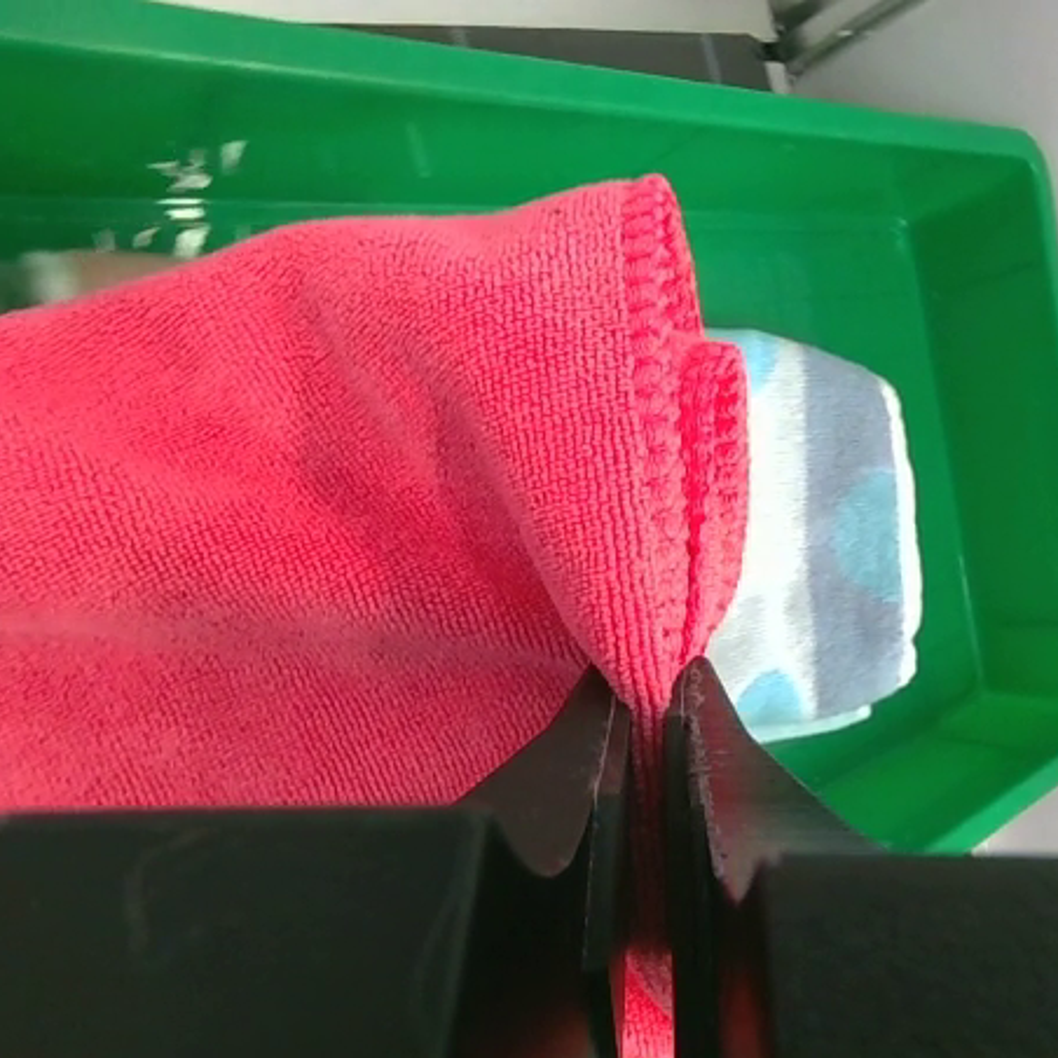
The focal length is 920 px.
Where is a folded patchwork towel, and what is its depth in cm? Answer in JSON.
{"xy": [827, 539], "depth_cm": 31.5}
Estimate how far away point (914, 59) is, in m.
0.382
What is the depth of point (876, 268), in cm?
38.4
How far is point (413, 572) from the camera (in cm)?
13.3
